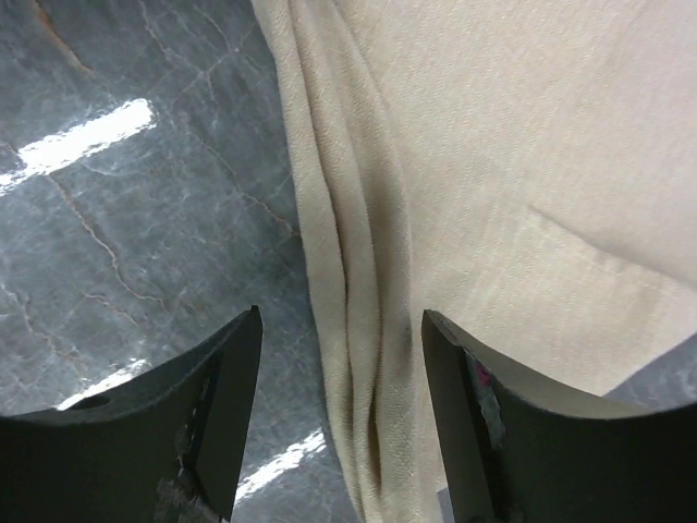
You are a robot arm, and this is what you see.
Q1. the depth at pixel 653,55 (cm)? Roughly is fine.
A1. 22 centimetres

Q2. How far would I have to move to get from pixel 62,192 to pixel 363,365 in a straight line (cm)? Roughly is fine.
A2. 12 centimetres

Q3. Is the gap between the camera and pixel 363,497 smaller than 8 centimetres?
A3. Nope

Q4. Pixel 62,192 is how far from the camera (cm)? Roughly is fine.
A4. 14 centimetres

